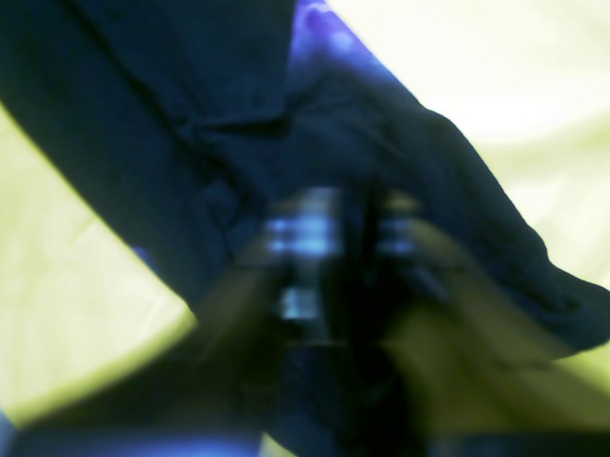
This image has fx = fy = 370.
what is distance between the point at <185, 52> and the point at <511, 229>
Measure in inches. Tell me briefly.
Just about 7.9 inches.
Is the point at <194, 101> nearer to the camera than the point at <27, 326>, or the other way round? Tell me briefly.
The point at <194, 101> is closer.
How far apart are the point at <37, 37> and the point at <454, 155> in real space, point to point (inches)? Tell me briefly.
They're about 9.4 inches apart.
